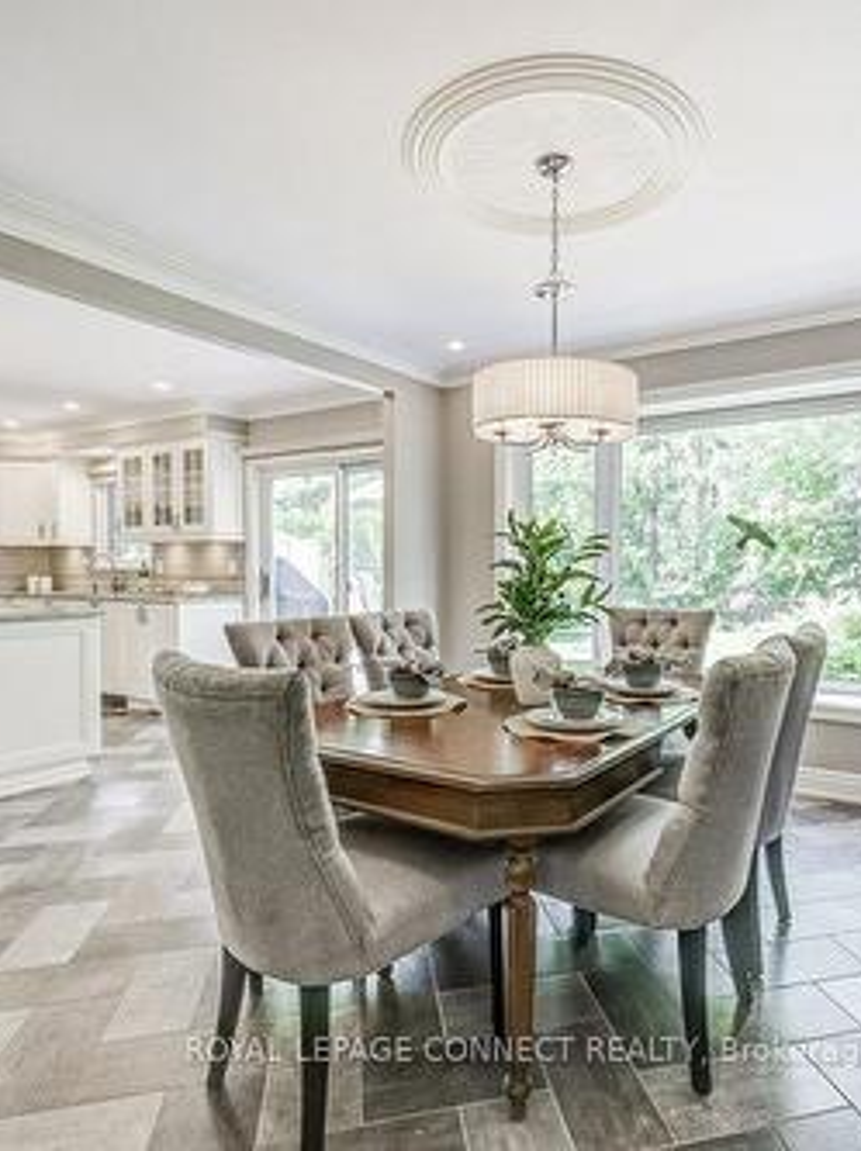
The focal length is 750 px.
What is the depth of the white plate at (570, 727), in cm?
208.8
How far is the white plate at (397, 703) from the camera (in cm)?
242.0
